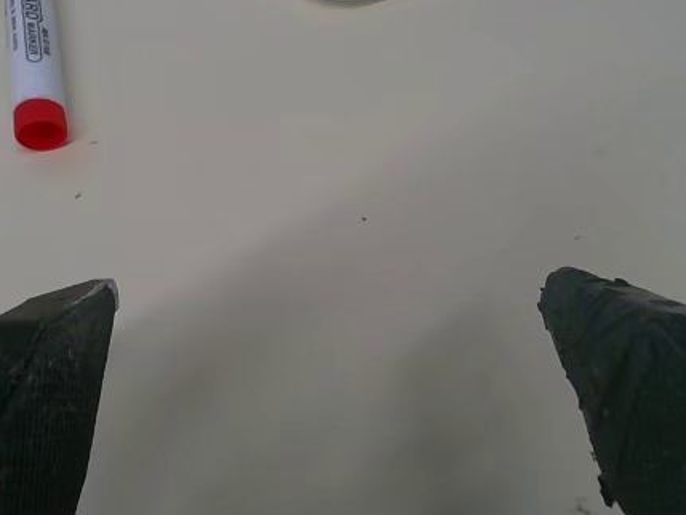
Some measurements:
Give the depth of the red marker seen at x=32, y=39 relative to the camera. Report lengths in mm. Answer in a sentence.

The camera sees the red marker seen at x=32, y=39 at a depth of 182 mm.

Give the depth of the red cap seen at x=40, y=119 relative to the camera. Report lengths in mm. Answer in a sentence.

The camera sees the red cap seen at x=40, y=119 at a depth of 165 mm.

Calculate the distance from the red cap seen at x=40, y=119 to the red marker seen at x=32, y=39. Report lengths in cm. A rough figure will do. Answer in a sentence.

The distance from the red cap seen at x=40, y=119 to the red marker seen at x=32, y=39 is 3 cm.

